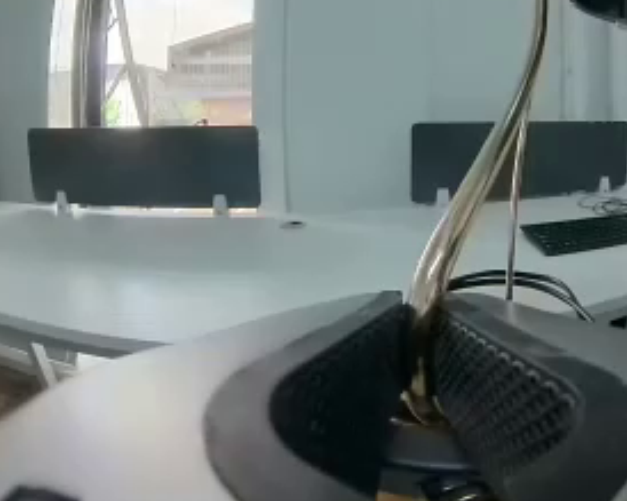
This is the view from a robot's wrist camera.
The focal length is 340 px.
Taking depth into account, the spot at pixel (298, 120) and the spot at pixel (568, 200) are 889 mm apart.
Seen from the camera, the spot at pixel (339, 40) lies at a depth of 896 mm.
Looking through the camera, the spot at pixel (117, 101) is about 1280 mm away.
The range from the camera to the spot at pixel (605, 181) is 893 mm.
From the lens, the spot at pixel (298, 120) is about 990 mm away.
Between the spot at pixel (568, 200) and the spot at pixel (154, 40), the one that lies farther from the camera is the spot at pixel (154, 40).
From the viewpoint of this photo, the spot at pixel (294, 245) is 811 mm away.
